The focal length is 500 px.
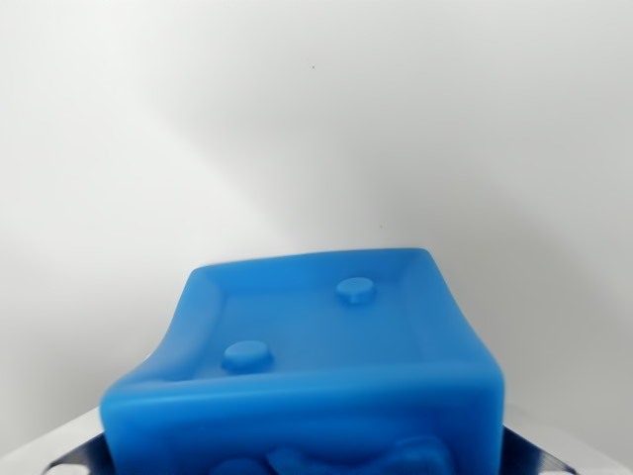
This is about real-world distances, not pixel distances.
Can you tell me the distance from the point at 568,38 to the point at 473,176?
1.30 inches

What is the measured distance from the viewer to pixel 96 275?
11.7cm

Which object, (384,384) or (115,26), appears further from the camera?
(115,26)

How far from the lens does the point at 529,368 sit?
0.406 feet

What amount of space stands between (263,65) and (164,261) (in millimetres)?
49

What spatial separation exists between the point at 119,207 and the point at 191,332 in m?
0.040

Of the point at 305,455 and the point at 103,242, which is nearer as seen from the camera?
the point at 305,455

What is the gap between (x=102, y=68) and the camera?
105 mm

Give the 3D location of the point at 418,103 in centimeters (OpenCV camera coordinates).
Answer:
(2.0, -2.9, 10.7)

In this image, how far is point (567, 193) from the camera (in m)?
0.112

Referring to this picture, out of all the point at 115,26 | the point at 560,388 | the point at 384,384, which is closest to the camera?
the point at 384,384

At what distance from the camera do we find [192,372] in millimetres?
80

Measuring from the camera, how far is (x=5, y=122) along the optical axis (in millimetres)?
108

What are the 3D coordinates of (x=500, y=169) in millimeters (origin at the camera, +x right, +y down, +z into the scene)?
(39, -15, 110)

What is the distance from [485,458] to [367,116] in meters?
0.069

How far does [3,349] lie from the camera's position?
12.2cm

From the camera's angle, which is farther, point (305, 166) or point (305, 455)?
point (305, 166)

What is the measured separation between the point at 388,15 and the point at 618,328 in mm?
90

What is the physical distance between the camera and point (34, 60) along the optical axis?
104 mm

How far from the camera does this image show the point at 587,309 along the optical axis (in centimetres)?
12.0

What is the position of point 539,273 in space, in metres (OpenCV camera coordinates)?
(0.050, 0.008, 0.117)

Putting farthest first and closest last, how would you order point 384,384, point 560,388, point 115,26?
point 560,388 > point 115,26 > point 384,384
